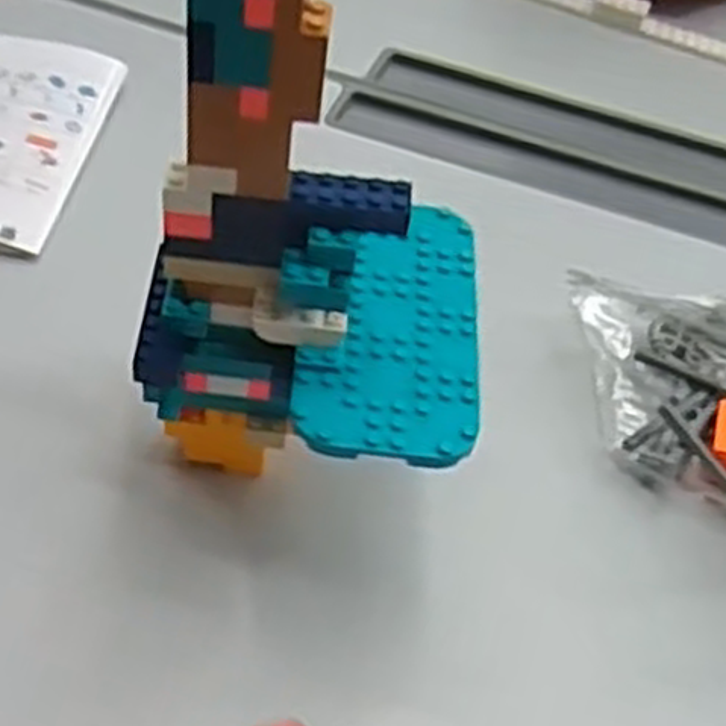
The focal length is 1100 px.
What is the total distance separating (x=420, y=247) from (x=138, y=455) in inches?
5.51

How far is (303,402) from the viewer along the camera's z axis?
0.368 metres

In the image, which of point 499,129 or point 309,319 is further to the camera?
point 499,129

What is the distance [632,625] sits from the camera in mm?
424

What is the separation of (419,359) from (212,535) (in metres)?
0.110

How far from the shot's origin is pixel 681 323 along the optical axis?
0.516 m

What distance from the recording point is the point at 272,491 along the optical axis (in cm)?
44.2

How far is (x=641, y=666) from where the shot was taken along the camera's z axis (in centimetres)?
41.7

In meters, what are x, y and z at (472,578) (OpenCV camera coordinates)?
(0.042, 0.084, 0.426)

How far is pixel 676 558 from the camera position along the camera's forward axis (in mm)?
444

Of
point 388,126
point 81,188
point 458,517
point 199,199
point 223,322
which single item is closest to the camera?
point 199,199

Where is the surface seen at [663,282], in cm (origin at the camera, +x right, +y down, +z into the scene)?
(13.8, -3.6, 53.2)

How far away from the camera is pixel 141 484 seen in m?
0.438

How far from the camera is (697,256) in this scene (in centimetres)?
55.8

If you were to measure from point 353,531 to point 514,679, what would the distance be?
0.084 meters

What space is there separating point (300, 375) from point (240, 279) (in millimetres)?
42

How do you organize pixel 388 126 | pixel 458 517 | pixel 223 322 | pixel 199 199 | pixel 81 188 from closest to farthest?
pixel 199 199
pixel 223 322
pixel 458 517
pixel 81 188
pixel 388 126

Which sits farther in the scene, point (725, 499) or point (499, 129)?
point (499, 129)

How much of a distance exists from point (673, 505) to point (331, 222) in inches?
7.89

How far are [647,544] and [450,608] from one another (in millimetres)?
88

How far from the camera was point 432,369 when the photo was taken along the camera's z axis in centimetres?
38.5

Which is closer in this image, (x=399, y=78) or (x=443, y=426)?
(x=443, y=426)

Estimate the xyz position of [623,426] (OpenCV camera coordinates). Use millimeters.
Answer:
(109, 28, 477)
